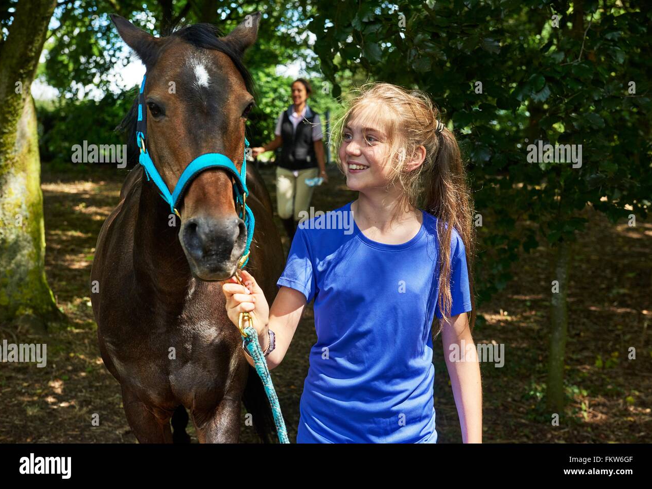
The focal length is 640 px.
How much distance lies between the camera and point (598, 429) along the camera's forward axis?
473cm

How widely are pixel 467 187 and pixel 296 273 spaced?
943mm

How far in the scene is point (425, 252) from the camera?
2053mm

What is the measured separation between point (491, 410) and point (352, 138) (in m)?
3.62

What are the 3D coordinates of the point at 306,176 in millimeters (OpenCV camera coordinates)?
(-243, -870, 8078)

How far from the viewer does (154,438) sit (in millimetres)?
3068

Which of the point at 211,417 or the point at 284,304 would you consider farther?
the point at 211,417

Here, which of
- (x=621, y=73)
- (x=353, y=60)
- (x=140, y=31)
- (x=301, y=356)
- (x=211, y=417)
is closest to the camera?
(x=140, y=31)

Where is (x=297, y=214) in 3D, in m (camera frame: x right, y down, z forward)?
(-0.36, -0.38, 8.12)

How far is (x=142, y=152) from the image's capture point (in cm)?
234

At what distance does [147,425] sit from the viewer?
3.05 meters

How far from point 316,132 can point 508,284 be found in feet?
11.1

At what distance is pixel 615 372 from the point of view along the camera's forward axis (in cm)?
577

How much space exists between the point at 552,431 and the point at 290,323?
3462 millimetres

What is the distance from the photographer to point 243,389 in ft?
10.0

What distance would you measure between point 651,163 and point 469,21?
268cm

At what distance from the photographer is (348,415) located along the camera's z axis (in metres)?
1.94

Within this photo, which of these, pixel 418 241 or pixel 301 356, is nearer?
pixel 418 241

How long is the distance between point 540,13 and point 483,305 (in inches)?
164

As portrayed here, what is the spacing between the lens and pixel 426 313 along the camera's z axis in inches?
80.7

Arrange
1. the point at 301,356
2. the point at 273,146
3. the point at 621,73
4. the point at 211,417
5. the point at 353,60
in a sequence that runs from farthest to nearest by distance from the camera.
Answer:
1. the point at 273,146
2. the point at 301,356
3. the point at 621,73
4. the point at 353,60
5. the point at 211,417

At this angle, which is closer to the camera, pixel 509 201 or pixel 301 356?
pixel 509 201

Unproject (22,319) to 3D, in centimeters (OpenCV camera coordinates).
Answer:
(-281, 69, 589)
